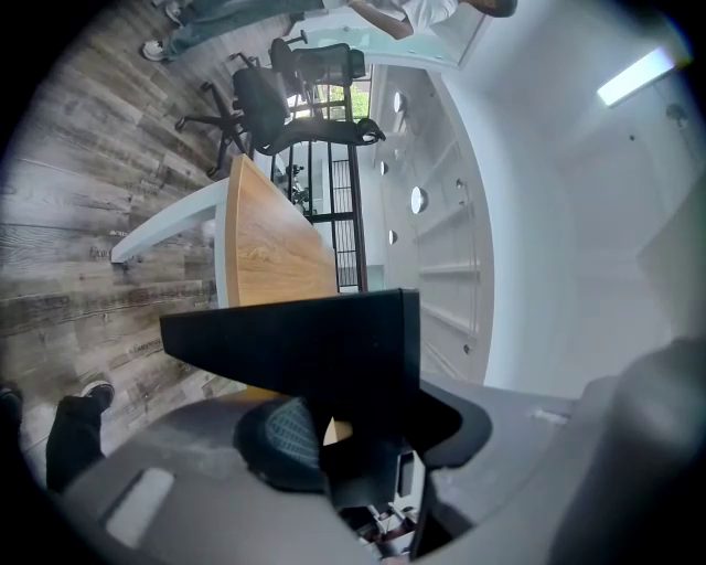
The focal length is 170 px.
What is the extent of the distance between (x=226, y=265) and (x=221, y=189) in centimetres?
15.7

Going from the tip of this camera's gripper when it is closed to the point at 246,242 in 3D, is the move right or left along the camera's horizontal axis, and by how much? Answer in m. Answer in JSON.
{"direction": "left", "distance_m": 0.186}

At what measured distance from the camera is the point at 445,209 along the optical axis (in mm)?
3931

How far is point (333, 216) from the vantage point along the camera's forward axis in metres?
1.299

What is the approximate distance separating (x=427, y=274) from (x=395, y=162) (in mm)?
4070

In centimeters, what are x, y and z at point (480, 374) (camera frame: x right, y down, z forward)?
(137.0, 99.3, 147.1)

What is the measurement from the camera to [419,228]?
18.118 feet

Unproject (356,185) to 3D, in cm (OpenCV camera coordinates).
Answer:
(0.1, -81.7, 125.2)

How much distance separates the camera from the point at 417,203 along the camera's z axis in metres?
2.867

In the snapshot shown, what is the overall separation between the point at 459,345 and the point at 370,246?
4334 mm

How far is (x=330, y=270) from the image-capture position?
99.5cm

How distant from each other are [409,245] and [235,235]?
6.240m

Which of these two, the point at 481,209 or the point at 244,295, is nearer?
the point at 244,295

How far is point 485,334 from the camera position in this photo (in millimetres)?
1426

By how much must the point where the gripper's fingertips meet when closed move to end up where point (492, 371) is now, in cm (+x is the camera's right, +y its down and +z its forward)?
(143.5, 86.3, 125.8)

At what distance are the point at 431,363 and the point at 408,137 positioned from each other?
7072 millimetres

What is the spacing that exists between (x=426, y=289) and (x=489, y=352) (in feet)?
14.768

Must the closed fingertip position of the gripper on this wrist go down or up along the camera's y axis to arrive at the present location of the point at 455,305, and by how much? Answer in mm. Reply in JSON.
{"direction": "down", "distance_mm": 480}

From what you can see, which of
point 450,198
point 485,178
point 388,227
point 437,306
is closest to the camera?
point 485,178

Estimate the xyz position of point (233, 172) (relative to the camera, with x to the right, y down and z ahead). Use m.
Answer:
(-0.208, -0.190, 0.212)

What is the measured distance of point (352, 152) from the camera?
121.4 centimetres

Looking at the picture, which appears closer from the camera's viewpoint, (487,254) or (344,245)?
(487,254)

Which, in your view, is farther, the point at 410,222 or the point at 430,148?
the point at 410,222

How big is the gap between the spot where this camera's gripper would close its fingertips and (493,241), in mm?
1764

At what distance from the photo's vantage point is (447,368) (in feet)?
13.033

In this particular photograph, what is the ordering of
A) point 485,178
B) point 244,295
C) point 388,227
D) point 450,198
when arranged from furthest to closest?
point 388,227 > point 450,198 > point 485,178 > point 244,295

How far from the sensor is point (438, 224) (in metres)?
4.333
